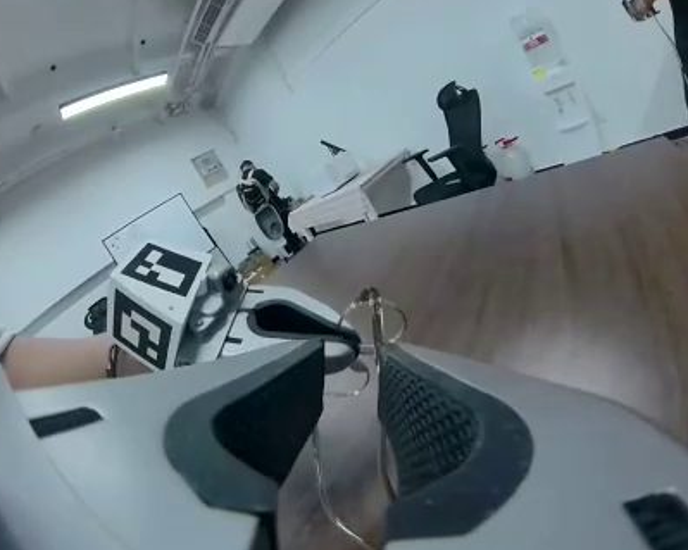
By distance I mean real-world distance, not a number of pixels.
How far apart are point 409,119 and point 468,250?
7.404 ft

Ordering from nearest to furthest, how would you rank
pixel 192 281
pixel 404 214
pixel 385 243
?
pixel 192 281
pixel 385 243
pixel 404 214

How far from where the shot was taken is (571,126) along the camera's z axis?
1.27m

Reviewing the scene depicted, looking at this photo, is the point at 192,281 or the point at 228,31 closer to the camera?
the point at 192,281

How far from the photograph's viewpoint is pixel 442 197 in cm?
170.8

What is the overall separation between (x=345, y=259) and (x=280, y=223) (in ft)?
8.31

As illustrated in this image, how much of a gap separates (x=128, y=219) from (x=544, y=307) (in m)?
4.39

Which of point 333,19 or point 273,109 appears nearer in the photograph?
point 333,19

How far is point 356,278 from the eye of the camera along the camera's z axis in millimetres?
625

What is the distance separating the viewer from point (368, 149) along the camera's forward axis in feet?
8.69

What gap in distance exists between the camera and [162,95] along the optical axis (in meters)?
2.79

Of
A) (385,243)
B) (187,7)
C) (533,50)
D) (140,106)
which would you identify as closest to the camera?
(385,243)

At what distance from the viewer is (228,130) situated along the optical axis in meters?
3.89

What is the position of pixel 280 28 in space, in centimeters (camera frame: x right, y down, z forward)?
(-80.9, -286.6, 218.6)

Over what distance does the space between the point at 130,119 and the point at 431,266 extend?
451.6 centimetres

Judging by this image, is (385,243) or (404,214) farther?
(404,214)

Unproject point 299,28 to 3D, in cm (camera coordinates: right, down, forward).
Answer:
(-54.3, -270.3, 207.7)

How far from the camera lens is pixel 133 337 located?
6.57 inches

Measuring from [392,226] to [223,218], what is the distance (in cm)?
394.3

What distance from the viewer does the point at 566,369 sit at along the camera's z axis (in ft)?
0.67

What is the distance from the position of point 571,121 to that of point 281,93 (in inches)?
126.54

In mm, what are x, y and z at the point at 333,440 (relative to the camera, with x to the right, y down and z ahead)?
(-13, 205, 307)

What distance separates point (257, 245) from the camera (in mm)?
4350
